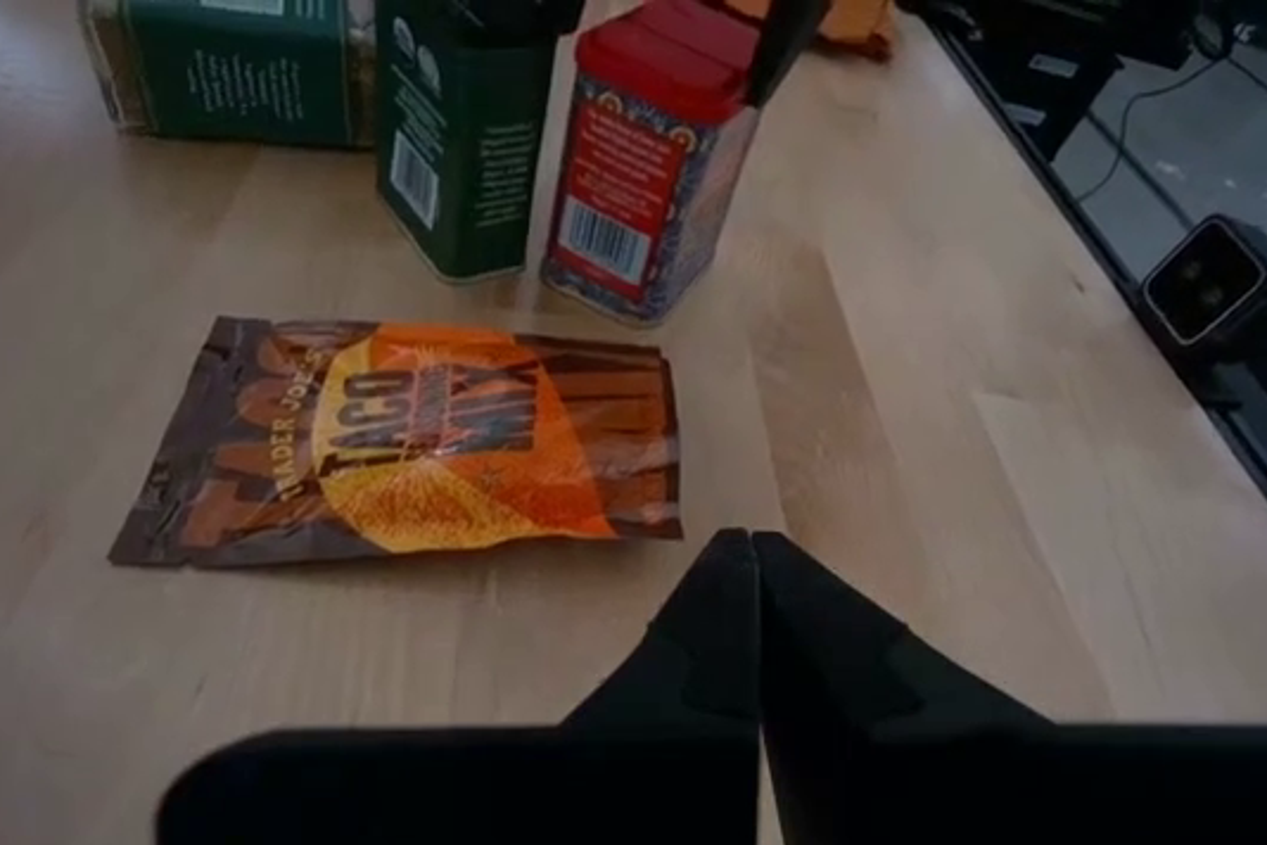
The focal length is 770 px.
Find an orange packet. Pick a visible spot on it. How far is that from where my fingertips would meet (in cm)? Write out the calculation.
Where the fingertips would meet: at (757, 569), depth: about 11.0 cm
Orange packet: at (435, 445), depth: about 18.8 cm
Forward = object depth - fingertip depth = 18.8 - 11.0 = 7.8 cm
Right of the fingertips: about -7.2 cm
Down from the fingertips: about -1.6 cm
Straight-line distance = sqrt(forward^2 + right^2 + down^2) = sqrt(7.8^2 + (-7.2)^2 + (-1.6)^2) = 10.7 cm
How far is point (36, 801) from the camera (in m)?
0.132
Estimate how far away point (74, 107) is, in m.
0.255
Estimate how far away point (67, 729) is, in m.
0.139
